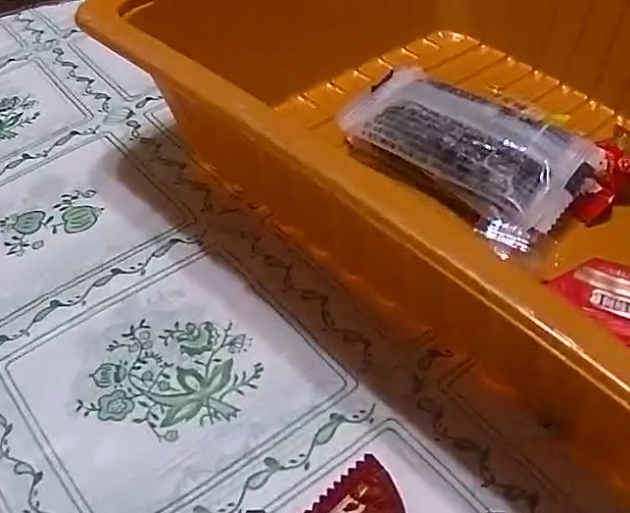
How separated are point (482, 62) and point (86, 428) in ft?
0.79

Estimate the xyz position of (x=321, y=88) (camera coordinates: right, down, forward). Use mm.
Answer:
(2, -72, 307)

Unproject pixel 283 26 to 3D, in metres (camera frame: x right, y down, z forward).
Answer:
(-0.014, -0.092, 0.284)

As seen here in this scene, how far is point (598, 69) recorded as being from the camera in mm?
303

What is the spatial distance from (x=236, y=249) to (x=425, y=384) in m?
0.08

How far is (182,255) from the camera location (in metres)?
0.24

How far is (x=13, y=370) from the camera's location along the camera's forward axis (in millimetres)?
207

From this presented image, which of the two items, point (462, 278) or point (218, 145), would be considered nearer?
point (462, 278)

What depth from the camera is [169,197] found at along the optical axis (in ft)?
0.85

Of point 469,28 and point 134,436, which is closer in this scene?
point 134,436

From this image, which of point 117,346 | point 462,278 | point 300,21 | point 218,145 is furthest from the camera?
point 300,21

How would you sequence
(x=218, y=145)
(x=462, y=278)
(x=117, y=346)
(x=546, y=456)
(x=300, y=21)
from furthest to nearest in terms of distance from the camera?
(x=300, y=21)
(x=218, y=145)
(x=117, y=346)
(x=546, y=456)
(x=462, y=278)

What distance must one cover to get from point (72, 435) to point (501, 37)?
0.26m

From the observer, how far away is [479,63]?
1.079 feet

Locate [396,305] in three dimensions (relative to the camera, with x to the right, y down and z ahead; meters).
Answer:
(0.025, 0.015, 0.220)

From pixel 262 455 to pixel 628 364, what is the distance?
3.94 inches

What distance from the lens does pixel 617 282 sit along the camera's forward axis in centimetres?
17.0

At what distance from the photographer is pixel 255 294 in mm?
228

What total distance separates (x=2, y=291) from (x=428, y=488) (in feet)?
0.50

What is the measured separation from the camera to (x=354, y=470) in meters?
0.17

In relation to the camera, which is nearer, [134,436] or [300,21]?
[134,436]

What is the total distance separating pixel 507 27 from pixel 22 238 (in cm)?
23.4

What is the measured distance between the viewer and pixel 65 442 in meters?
0.19
